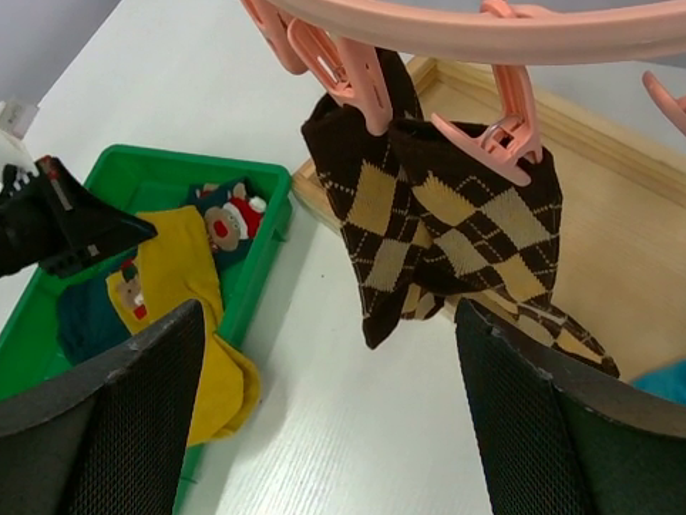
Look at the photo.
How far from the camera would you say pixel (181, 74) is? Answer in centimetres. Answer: Roughly 76.1 cm
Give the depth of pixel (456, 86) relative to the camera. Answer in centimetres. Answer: Roughly 62.3 cm
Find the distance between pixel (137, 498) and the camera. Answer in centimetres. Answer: Roughly 10.0 cm
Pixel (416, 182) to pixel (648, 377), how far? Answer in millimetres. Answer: Roughly 322 mm
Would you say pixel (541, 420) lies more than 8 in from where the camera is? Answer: No
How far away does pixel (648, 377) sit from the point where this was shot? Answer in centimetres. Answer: Roughly 45.5 cm
